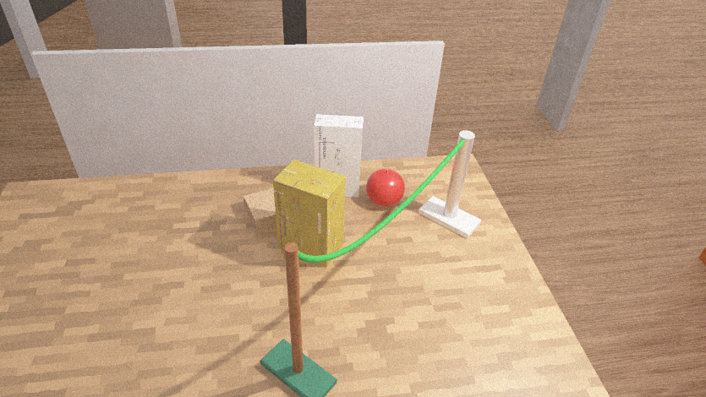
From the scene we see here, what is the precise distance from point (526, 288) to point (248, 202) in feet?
1.844

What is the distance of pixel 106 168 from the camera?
1529mm

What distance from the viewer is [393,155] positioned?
65.48 inches

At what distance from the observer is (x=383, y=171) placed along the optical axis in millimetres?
1064

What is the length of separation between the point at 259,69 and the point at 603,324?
55.53 inches

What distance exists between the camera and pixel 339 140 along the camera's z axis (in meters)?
1.018

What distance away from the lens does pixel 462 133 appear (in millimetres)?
937

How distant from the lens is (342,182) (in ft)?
2.917

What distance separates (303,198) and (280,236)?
12.6cm

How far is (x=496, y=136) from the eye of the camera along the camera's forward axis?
262.8 centimetres

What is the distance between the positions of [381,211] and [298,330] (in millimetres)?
429

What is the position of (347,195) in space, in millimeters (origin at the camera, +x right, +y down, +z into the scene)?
(-11, -6, 1111)

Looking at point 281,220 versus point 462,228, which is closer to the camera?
point 281,220

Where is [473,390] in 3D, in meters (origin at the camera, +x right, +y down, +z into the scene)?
(0.183, 0.293, 0.781)

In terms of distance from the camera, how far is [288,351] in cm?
80.3

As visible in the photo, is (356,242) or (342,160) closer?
(356,242)

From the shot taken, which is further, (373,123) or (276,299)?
(373,123)

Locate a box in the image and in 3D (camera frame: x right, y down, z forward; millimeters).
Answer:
(340,148), at (-25, -101, 1030)
